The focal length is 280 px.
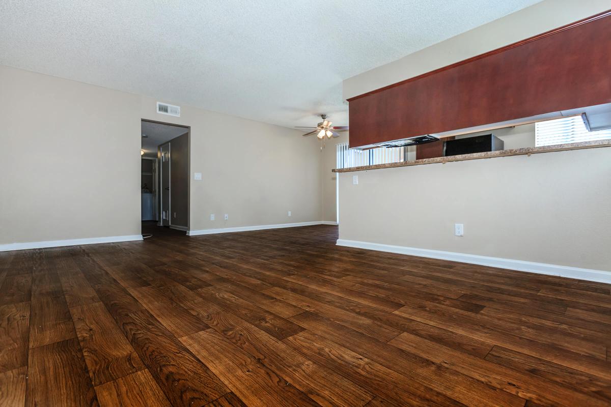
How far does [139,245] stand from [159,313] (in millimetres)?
3001

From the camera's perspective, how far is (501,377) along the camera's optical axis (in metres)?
0.97

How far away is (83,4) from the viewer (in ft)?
8.46

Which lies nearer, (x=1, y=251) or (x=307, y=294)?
(x=307, y=294)

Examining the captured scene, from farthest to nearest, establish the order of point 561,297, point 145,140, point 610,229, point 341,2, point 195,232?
point 145,140, point 195,232, point 341,2, point 610,229, point 561,297

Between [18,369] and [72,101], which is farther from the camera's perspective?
[72,101]

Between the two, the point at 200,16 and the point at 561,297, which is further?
the point at 200,16

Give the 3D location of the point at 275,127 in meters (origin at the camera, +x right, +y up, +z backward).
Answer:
(-0.73, 1.83, -6.71)

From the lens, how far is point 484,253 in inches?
109

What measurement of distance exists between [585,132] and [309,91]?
3.56m

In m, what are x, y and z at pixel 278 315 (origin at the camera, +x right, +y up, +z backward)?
(-0.15, -0.61, -1.52)

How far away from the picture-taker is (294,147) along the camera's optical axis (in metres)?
7.08

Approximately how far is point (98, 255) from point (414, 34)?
14.6 ft

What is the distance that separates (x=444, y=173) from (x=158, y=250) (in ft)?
12.0

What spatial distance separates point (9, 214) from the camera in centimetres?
372

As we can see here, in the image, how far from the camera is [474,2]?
8.43ft

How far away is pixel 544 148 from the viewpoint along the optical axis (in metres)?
2.39

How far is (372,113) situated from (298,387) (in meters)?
3.52

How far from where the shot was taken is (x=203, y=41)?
319 cm

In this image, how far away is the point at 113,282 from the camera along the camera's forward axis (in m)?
2.20

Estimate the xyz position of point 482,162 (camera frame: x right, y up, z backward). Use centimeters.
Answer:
(178, 41, -280)

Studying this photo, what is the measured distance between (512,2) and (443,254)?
247 cm

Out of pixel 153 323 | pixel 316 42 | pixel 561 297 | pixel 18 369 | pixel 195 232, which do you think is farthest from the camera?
pixel 195 232
